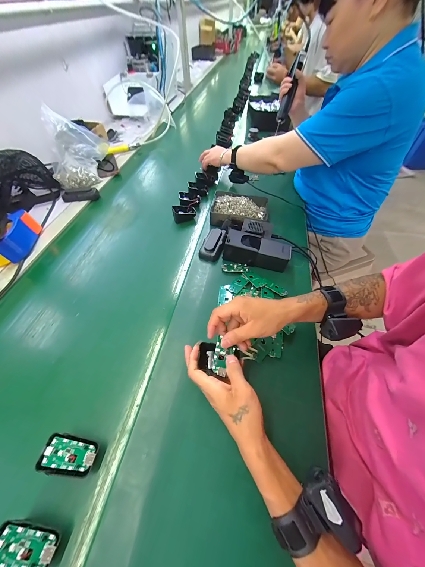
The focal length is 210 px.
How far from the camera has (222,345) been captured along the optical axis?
342 mm

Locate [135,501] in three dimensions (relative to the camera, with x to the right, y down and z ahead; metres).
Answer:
(-0.103, 0.293, 0.289)

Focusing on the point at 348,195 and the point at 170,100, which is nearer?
the point at 348,195

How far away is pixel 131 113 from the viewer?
121.5 cm

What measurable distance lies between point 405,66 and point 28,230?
100.7 cm

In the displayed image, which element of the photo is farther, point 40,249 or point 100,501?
point 40,249

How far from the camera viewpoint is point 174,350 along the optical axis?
0.416m

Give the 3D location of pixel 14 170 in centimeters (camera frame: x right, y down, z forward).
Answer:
(-62.7, -35.7, 67.9)

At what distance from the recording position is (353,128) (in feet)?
1.674

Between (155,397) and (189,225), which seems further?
(189,225)

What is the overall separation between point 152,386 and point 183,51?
185.9cm

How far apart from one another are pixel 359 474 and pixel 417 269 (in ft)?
1.112

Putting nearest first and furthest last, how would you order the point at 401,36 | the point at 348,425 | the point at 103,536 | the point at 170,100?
the point at 103,536
the point at 348,425
the point at 401,36
the point at 170,100

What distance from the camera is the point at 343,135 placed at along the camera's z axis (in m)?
0.520

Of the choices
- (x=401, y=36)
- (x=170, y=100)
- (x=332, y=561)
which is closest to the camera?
(x=332, y=561)

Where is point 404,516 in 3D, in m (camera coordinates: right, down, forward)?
(0.250, 0.303, 0.280)

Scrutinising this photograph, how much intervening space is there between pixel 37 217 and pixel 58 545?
30.82 inches

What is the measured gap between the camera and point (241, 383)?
296 millimetres

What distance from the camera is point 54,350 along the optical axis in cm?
59.2

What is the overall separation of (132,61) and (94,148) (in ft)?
2.864

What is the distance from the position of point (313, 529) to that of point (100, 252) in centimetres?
63.8

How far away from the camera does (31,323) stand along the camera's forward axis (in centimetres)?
58.0

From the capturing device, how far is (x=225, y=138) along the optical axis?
984 mm
